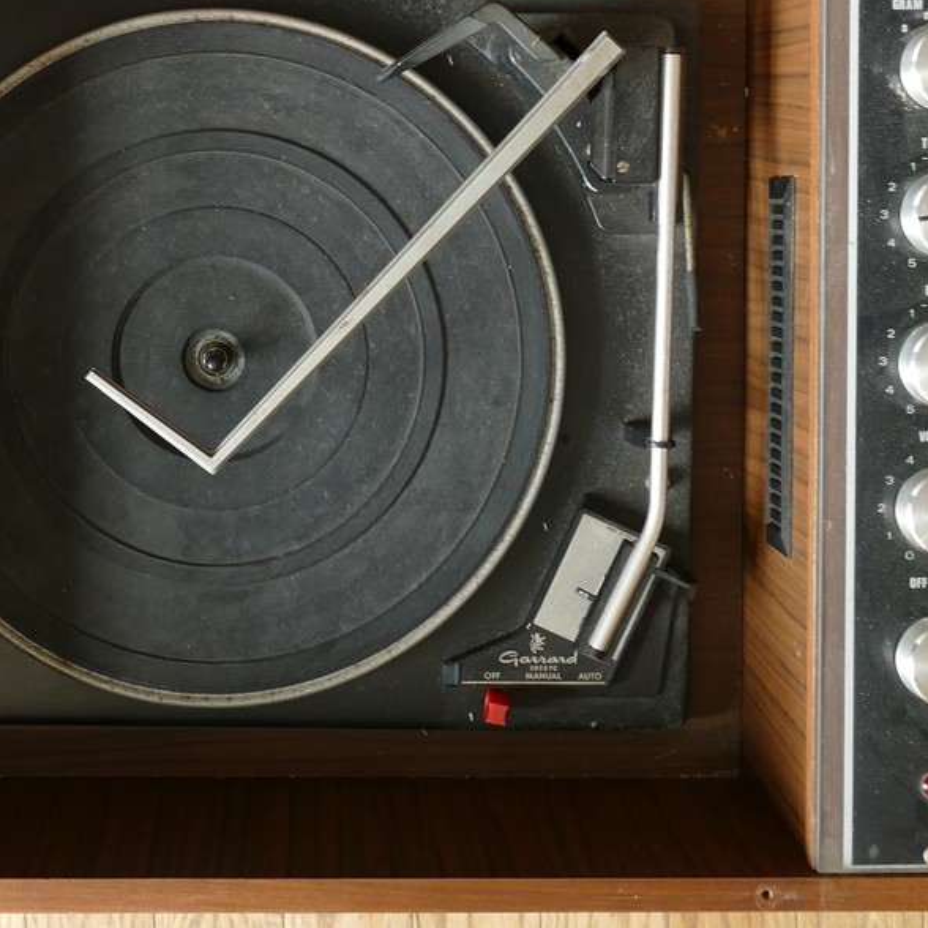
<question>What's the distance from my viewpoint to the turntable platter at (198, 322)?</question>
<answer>74.2 cm</answer>
